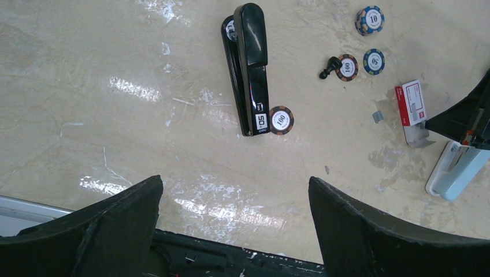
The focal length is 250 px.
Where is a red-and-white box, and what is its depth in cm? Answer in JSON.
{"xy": [411, 104], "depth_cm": 39.2}
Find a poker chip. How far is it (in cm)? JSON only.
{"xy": [281, 116], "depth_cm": 34.2}
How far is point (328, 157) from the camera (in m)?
0.372
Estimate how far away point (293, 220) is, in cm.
36.2
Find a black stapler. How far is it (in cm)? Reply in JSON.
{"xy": [244, 25], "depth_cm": 25.2}
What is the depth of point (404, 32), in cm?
39.7
